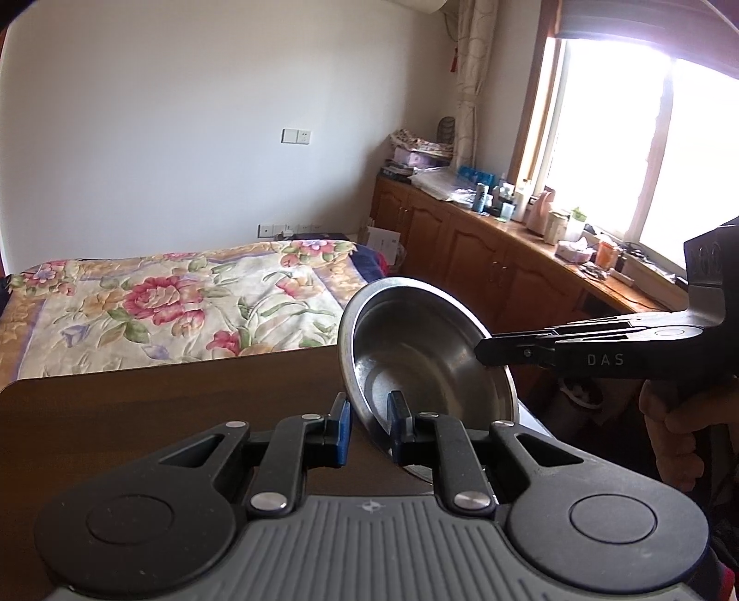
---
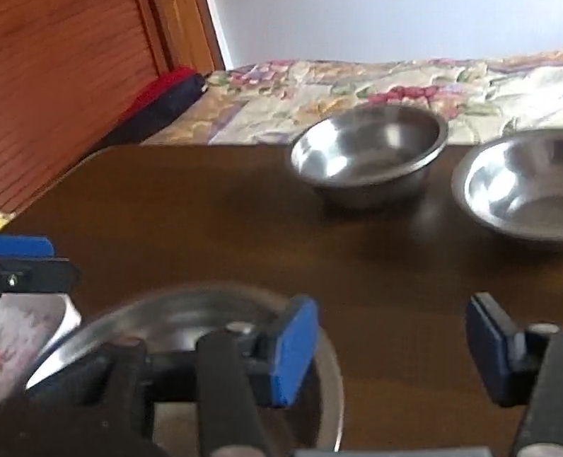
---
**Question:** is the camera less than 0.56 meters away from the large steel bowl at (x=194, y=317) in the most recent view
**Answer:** yep

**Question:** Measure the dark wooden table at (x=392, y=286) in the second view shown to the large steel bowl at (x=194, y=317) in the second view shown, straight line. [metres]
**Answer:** About 0.12 meters.

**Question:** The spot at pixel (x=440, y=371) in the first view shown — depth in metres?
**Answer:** It's about 0.22 meters away.

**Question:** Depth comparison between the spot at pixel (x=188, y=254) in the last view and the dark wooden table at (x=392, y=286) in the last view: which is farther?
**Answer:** I think the spot at pixel (x=188, y=254) in the last view.

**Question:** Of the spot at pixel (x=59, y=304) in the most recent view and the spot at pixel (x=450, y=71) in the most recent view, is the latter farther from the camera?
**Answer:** yep

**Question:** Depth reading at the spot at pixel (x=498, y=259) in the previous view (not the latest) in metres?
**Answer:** Roughly 1.43 meters from the viewpoint.

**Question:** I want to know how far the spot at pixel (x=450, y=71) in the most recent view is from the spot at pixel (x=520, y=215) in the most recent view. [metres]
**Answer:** Somewhere around 1.05 meters.

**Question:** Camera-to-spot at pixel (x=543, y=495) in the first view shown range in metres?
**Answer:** Roughly 0.06 meters from the viewpoint.

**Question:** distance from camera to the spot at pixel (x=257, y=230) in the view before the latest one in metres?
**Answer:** The spot at pixel (x=257, y=230) in the view before the latest one sits about 1.98 meters away.

